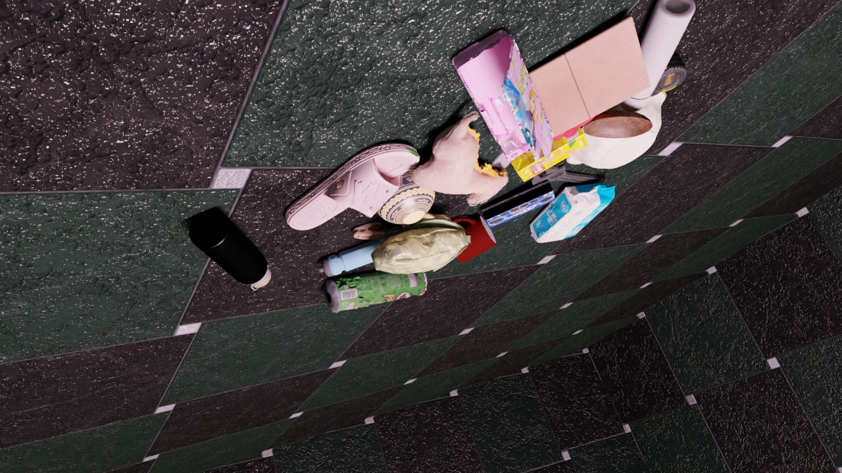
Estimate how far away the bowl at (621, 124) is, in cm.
104.0
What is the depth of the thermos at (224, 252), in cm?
97.2
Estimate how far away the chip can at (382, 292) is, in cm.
131.1
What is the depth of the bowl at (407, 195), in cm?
103.5
